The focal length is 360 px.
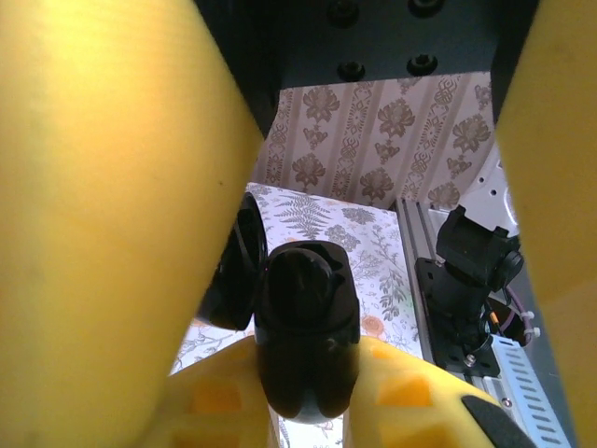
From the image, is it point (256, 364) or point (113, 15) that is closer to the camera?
point (113, 15)

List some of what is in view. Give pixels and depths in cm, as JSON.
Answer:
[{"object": "black earbud", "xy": [308, 341], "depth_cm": 6.0}]

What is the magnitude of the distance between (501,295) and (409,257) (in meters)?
0.141

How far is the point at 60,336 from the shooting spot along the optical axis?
3.0 centimetres

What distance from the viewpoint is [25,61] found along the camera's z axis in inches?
1.16

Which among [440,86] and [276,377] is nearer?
[276,377]

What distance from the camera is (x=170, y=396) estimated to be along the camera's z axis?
64 mm

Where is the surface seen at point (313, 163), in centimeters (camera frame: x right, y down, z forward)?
(2.5, -12.3, 73.6)

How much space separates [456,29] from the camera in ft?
0.232

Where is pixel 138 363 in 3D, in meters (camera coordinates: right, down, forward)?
(-0.018, 0.015, 0.039)

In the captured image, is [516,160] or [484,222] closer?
[516,160]

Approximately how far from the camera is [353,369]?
67 millimetres

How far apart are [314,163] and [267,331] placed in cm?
68.8

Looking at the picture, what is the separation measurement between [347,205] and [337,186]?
8.2cm

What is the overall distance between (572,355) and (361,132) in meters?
0.686

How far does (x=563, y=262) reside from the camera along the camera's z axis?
40 mm

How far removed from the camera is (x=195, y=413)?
61mm

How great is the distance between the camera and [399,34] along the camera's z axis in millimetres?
73
